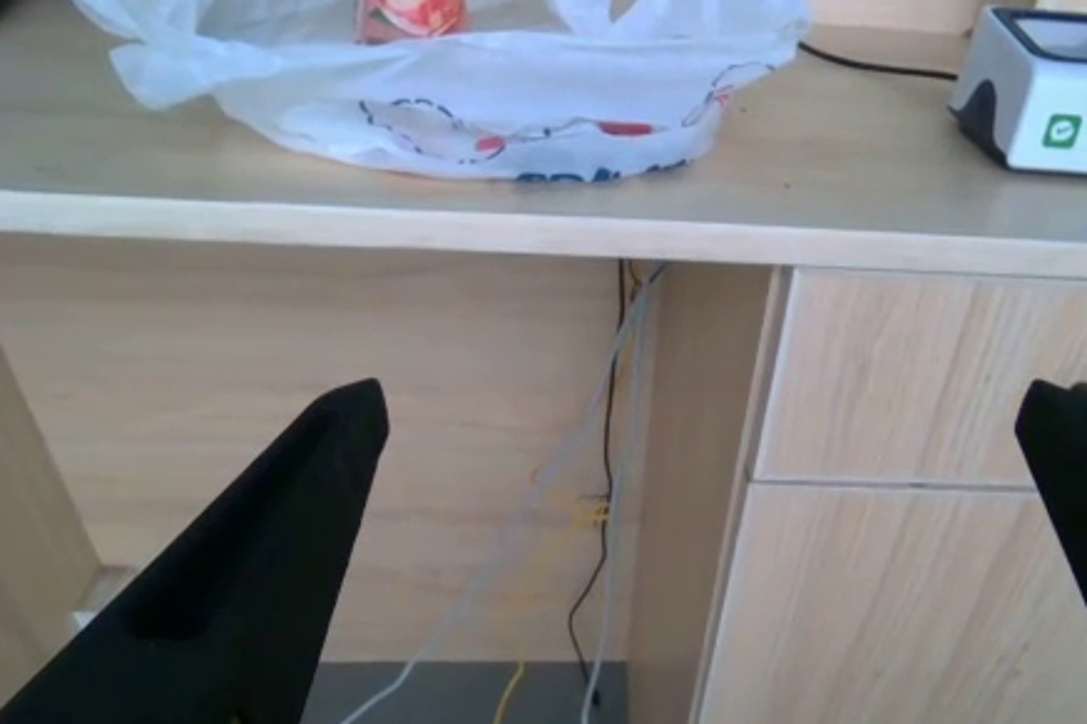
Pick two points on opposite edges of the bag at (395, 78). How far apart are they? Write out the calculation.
True span ≈ 29.0 cm
Endpoints: (118, 78), (759, 78)
Apparent span = 759 − 118 = 641 px
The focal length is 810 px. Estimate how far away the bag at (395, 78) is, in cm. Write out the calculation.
Distance from the camera = focal length × true span / apparent span = 810 × 29.0 / 641 = 36.6 cm
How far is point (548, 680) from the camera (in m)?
1.236
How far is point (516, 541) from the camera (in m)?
1.119
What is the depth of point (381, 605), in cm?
120.4
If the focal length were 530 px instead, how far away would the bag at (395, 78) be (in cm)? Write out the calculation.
Distance from the camera = focal length × true span / apparent span = 530 × 29.0 / 641 = 24.0 cm
